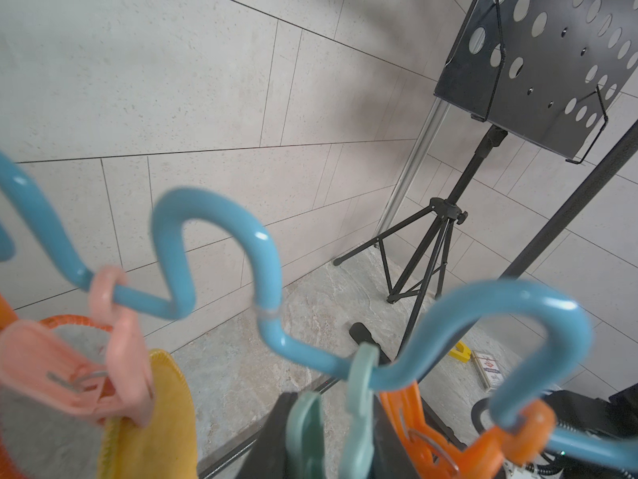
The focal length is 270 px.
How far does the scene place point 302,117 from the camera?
0.391 metres

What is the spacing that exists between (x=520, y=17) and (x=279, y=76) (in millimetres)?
279

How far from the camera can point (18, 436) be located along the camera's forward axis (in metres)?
0.325

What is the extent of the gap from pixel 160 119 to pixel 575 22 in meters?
0.497

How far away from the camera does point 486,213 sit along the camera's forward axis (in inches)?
28.22

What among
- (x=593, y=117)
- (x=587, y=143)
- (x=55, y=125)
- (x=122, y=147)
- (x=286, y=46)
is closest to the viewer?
(x=55, y=125)

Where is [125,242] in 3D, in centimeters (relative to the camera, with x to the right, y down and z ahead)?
(-21.1, 0.4, 30.2)

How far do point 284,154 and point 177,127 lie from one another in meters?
0.157

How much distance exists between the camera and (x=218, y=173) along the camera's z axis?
0.342 metres

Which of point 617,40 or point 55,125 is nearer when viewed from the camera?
point 55,125

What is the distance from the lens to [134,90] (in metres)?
0.236

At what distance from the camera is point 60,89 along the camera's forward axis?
20.6 cm

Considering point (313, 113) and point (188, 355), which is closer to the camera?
point (313, 113)

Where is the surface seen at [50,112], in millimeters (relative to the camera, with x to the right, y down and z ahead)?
(-195, -87, 208)

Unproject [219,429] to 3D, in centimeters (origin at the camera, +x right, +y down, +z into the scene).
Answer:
(-14.3, 25.9, 38.5)

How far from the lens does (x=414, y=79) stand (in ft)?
1.815

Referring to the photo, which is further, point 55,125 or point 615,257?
point 615,257

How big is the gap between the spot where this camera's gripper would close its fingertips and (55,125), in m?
0.272

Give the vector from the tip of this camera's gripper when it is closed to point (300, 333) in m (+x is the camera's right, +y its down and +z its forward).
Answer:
(-0.042, 0.127, 0.453)

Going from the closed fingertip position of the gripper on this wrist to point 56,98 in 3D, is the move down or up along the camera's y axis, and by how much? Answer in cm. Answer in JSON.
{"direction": "up", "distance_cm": 15.0}

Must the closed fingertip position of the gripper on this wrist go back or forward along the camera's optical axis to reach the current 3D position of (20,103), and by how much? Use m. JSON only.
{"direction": "forward", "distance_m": 0.103}

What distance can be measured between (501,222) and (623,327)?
0.343m

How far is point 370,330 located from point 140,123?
536 mm

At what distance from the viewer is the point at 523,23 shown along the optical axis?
304mm

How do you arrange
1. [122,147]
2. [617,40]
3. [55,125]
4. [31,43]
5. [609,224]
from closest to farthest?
[31,43]
[55,125]
[122,147]
[617,40]
[609,224]

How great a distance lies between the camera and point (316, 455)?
63 millimetres

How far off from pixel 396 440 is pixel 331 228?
0.599 m
